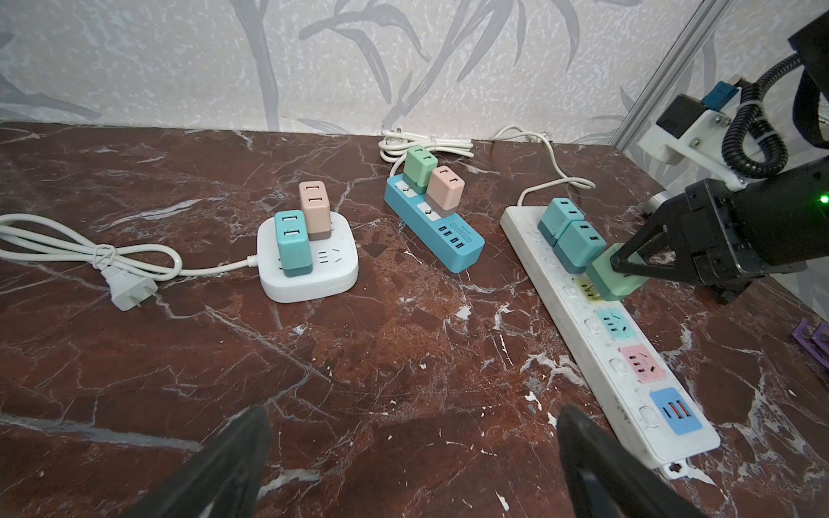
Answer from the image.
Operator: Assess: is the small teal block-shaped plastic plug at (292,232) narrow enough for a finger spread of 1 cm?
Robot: no
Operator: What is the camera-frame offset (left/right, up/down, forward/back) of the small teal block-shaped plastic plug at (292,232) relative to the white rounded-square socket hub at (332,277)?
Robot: left 2.7 cm, up 4.0 cm, back 3.4 cm
